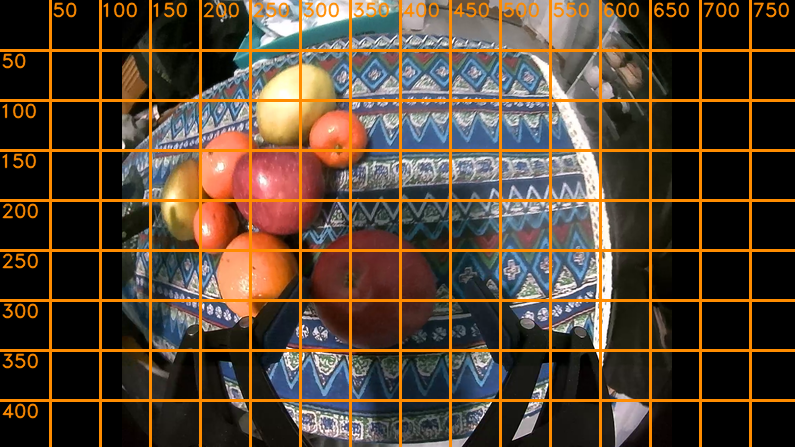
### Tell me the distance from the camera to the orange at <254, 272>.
4.1 inches.

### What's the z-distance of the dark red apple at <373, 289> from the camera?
3.8 inches.

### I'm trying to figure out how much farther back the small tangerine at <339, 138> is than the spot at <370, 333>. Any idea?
1.6 inches.

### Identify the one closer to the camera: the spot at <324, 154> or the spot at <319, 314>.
The spot at <319, 314>.

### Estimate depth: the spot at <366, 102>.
7.3 inches.

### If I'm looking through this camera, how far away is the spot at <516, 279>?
5.5 inches.

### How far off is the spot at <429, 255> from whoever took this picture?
6.0 inches.

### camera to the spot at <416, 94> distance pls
7.2 inches.

